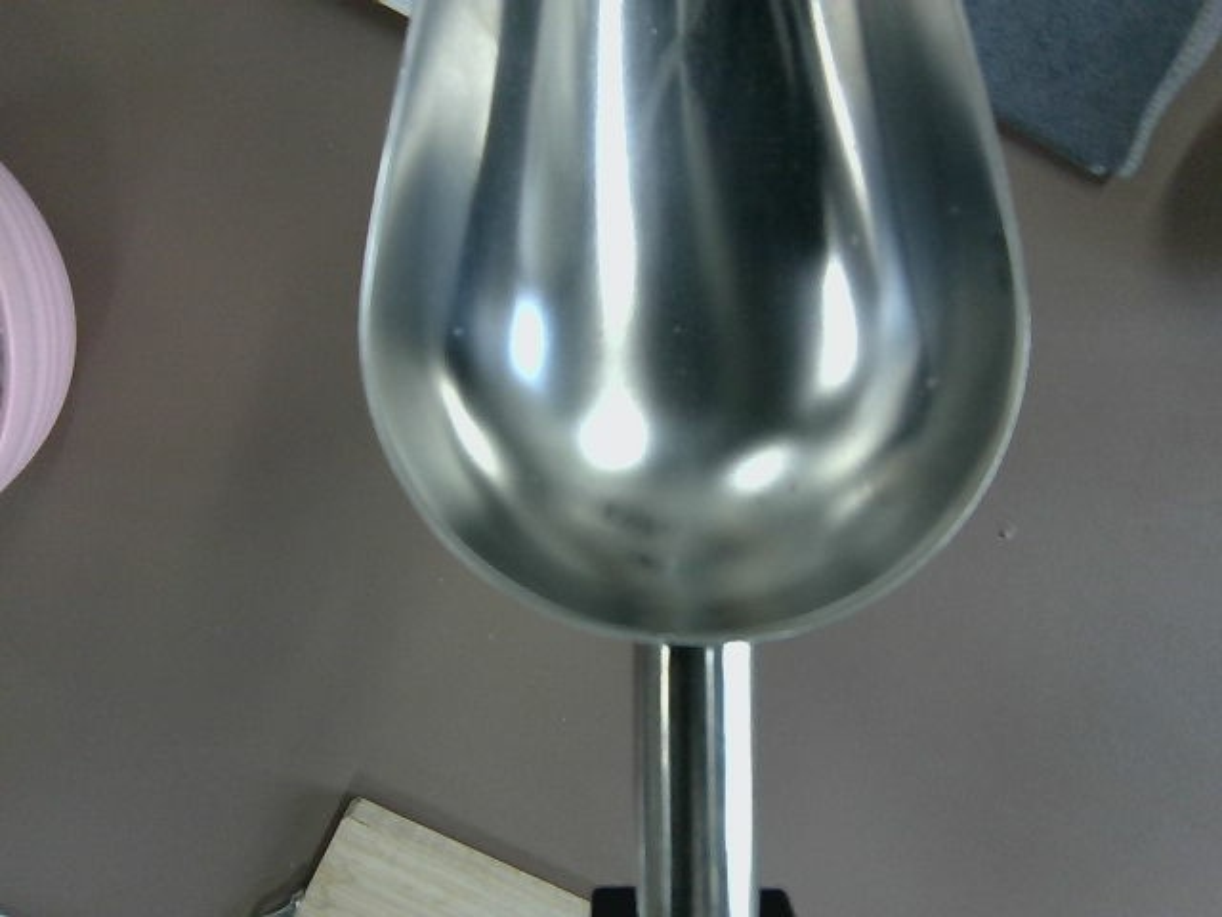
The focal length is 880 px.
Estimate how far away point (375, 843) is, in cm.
43.8
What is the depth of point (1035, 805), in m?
0.43
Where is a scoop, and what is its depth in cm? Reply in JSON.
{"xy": [694, 304], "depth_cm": 13.5}
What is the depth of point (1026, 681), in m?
0.42
